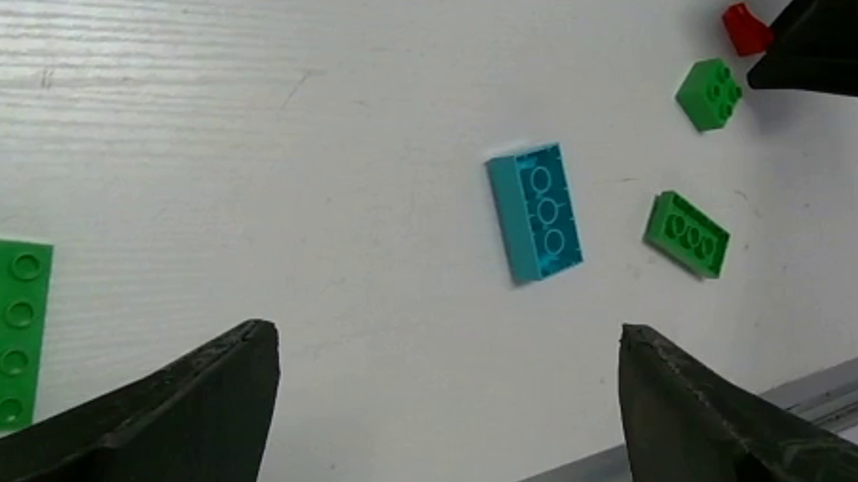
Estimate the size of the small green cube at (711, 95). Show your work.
Physical size ≈ 3.8 cm
Opposite edges: (692, 69), (728, 118)
Size in pixels = √((728 − 692)² + (118 − 69)²) = 61 px
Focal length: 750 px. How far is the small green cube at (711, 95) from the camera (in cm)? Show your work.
Depth = focal length × physical size ÷ size in pixels = 750 × 3.8 ÷ 61 = 46.7 cm
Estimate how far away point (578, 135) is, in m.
0.415
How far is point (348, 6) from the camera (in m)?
0.329
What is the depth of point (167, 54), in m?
0.284
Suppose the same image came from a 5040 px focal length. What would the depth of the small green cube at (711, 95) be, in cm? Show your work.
Depth = focal length × physical size ÷ size in pixels = 5040 × 3.8 ÷ 61 = 314.0 cm
